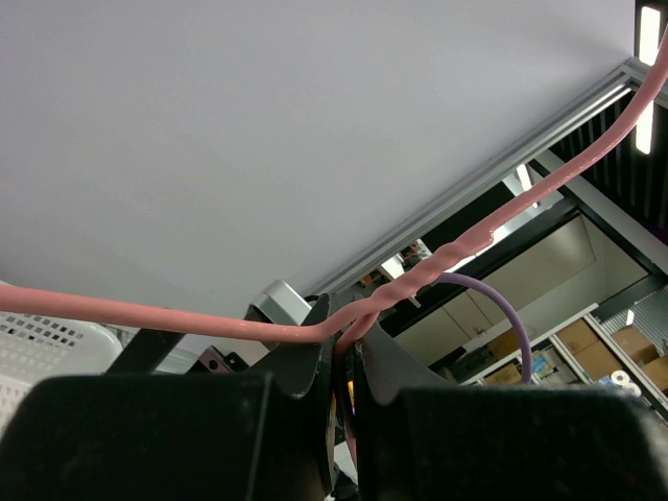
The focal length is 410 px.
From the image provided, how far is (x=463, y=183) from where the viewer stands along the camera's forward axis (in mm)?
704

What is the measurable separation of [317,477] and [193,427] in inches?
1.96

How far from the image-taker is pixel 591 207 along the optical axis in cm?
358.3

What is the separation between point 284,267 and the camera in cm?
71.0

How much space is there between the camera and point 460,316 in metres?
4.110

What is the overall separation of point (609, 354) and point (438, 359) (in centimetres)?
182.6

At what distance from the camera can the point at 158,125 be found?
456 mm

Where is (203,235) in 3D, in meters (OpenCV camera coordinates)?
(-0.200, -0.023, 0.597)

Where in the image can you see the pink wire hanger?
[158, 314]

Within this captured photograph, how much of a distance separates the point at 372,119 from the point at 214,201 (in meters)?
0.243

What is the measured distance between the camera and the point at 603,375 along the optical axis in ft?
9.024

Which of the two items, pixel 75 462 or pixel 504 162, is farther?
pixel 504 162

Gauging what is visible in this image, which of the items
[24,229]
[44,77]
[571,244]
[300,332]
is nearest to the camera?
[300,332]

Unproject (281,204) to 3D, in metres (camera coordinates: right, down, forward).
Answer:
(-0.086, -0.070, 0.604)

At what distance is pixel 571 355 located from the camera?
291.4 cm

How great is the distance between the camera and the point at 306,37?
44.3 centimetres

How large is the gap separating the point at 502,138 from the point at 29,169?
65.6 centimetres

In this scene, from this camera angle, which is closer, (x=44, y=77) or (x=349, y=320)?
(x=349, y=320)
